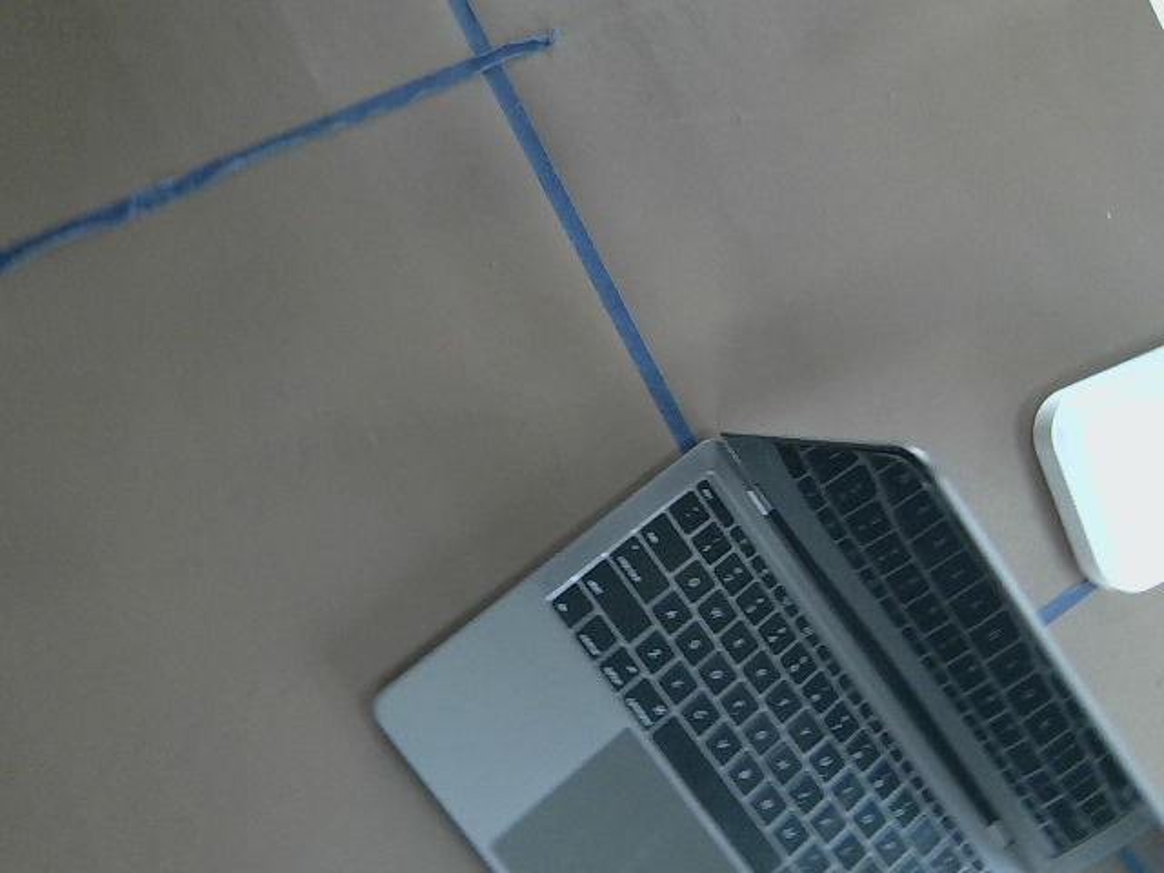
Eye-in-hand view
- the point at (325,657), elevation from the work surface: 0.0 centimetres
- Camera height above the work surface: 40.8 centimetres
